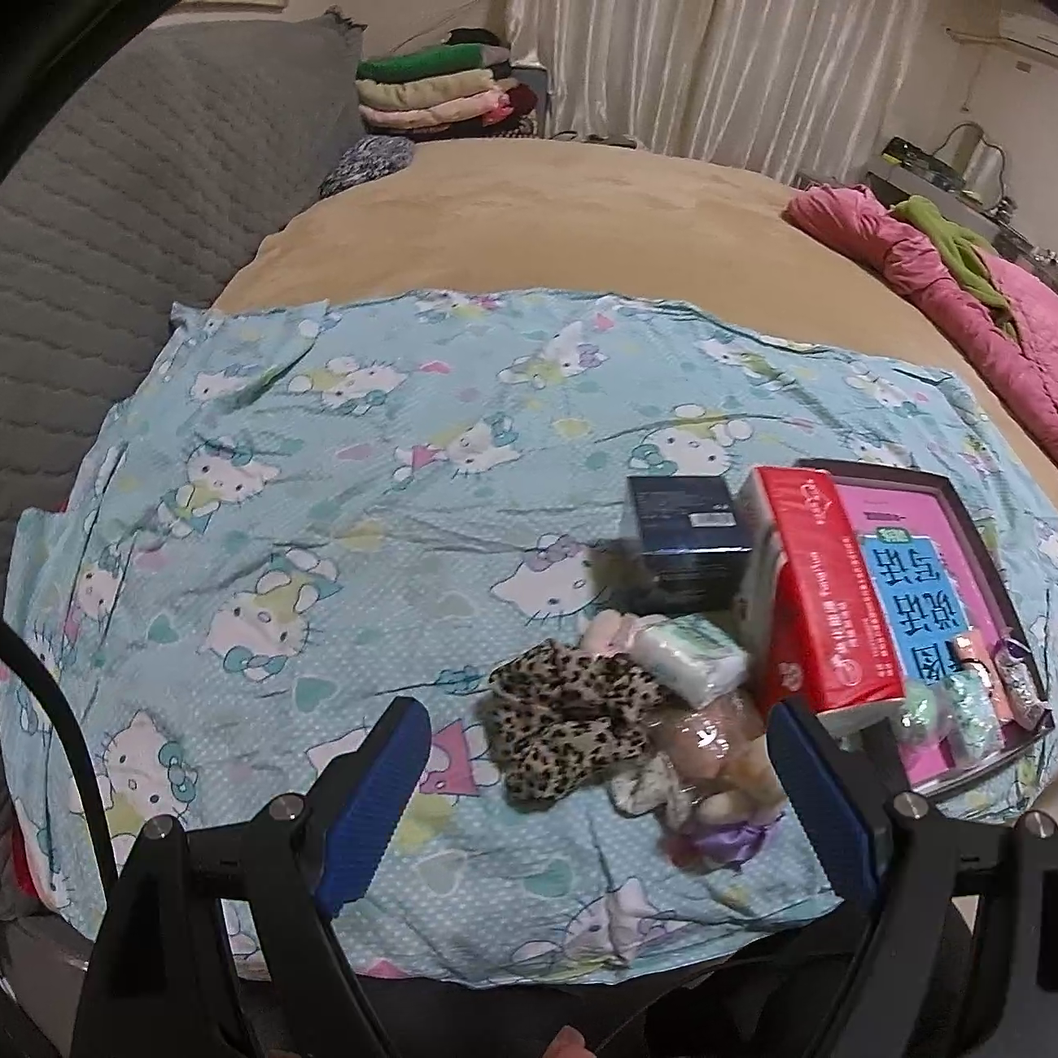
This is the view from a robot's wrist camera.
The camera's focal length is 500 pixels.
Turning the picture 90 degrees clockwise into portrait, which half would hold the white tissue pack, the bottom or top?
(A) bottom
(B) top
=> (A) bottom
Scanning the photo from its left edge to its right, does the centre come after or before the white tissue pack?
(A) before
(B) after
=> (A) before
